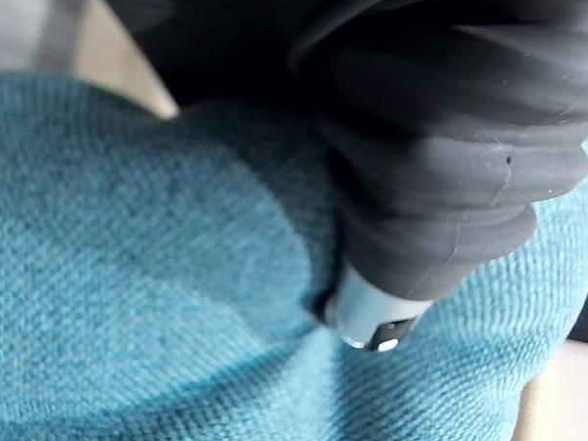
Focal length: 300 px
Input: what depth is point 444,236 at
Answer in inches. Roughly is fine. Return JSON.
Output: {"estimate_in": 3}
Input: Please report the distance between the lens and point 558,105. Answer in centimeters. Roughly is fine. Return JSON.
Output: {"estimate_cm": 6}
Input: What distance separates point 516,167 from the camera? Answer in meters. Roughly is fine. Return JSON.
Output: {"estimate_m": 0.06}
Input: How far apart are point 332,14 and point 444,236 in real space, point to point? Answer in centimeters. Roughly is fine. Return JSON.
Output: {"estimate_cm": 5}
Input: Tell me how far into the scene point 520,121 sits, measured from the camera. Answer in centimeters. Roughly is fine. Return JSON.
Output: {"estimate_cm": 6}
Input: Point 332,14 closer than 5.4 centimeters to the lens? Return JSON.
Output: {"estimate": false}
